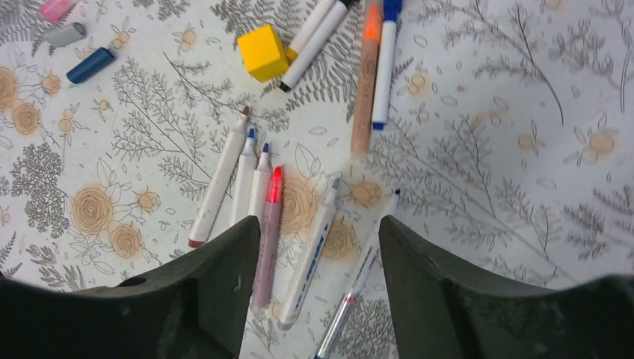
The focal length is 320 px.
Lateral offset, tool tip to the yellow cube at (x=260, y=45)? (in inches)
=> Roughly 1.5in to the left for the yellow cube at (x=260, y=45).
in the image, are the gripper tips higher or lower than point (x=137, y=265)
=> In the image, the gripper tips appear higher than point (x=137, y=265).
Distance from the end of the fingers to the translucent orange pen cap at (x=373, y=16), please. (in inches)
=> Approximately 5.9in.
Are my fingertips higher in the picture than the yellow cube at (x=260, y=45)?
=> Nope.
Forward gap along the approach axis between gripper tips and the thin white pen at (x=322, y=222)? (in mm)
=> 39mm or so.
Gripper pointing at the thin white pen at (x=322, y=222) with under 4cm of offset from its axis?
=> nope
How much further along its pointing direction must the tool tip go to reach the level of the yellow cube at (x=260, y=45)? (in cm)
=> Still 12.6cm.
